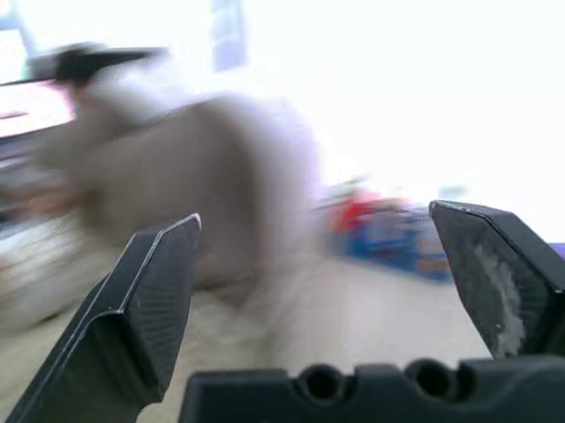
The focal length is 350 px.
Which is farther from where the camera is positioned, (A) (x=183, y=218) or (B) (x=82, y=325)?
(A) (x=183, y=218)

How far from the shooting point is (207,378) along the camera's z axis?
5.1cm

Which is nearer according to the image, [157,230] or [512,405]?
[512,405]

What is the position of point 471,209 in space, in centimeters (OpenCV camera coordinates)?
(4.6, -0.1, 8.3)

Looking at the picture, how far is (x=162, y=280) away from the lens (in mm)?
76

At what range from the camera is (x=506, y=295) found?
0.225 ft

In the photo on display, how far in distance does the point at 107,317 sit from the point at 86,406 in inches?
0.58

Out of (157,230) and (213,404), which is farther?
(157,230)

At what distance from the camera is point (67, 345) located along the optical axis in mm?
56

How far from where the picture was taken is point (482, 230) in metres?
0.077

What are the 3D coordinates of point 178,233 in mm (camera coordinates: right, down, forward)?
(-27, 6, 90)

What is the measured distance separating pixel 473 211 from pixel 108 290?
0.082 meters

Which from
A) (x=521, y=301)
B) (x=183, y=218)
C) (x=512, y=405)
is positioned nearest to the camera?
(x=512, y=405)

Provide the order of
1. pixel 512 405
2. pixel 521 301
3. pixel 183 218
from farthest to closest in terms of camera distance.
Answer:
pixel 183 218 > pixel 521 301 > pixel 512 405

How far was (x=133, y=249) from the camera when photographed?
0.075 meters

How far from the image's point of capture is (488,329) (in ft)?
0.246

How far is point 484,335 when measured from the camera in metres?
0.077

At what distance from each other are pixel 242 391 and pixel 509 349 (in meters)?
0.054

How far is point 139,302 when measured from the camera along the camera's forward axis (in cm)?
6.5

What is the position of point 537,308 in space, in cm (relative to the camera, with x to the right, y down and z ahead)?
(4.5, 1.7, 6.1)

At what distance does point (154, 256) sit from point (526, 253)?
0.244 ft
